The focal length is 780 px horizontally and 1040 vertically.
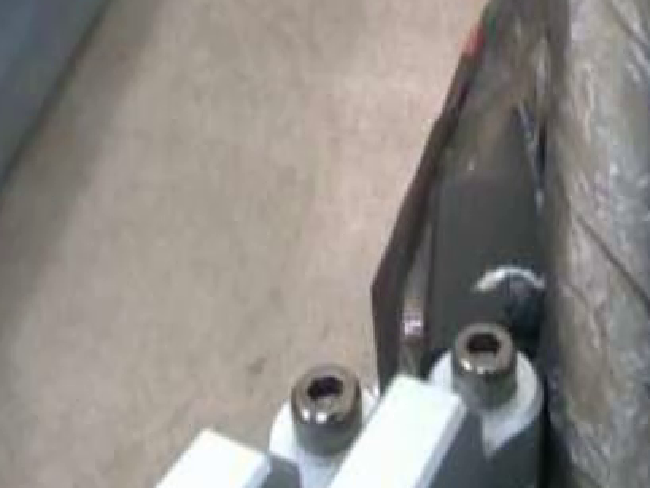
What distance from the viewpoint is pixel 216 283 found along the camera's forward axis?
656 mm

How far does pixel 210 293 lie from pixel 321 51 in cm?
23.2

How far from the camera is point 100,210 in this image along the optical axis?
710 millimetres

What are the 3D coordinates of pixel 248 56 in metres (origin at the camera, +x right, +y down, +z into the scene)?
(-0.072, -0.139, 0.792)

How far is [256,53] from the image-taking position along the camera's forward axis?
2.603 feet

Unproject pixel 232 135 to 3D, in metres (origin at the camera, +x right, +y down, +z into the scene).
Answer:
(-0.081, -0.074, 0.739)

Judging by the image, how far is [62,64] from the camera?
2.568 feet

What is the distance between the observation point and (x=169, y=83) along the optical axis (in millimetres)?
784

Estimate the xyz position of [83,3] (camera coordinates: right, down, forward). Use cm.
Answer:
(-22.1, -16.9, 77.1)

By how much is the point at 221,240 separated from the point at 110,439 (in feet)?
0.485

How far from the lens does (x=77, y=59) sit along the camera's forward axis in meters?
0.811

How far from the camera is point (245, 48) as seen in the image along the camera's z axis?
79.8cm

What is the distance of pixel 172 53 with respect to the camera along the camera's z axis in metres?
0.806

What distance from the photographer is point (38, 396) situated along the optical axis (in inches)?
24.65
